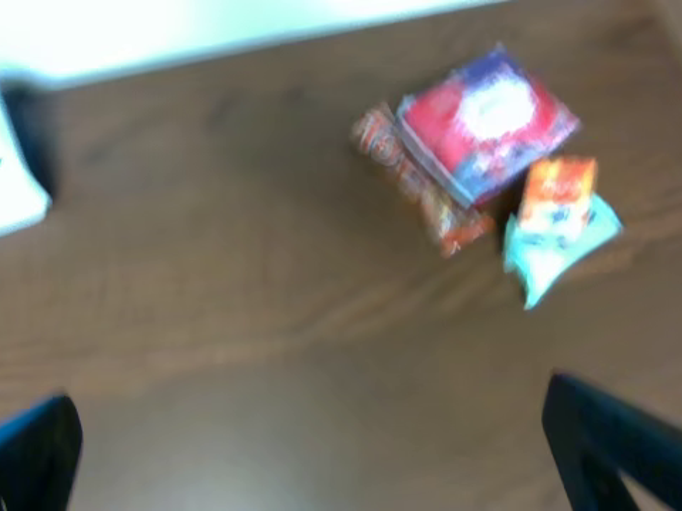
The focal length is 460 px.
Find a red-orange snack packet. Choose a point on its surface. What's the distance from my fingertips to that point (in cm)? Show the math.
Where the fingertips would meet: at (297, 422), depth ≈ 9.5 cm
Red-orange snack packet: at (459, 224), depth ≈ 44.7 cm
Ahead = object depth - fingertip depth = 44.7 - 9.5 = 35.2 cm
Right of the fingertips ≈ 15.6 cm
Down from the fingertips ≈ -6.3 cm
Straight-line distance = sqrt(ahead^2 + right^2 + down^2) = sqrt(35.2^2 + 15.6^2 + (-6.3)^2) = 39.0 cm
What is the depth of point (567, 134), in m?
0.437
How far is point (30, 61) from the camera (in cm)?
48.2
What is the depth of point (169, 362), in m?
0.423
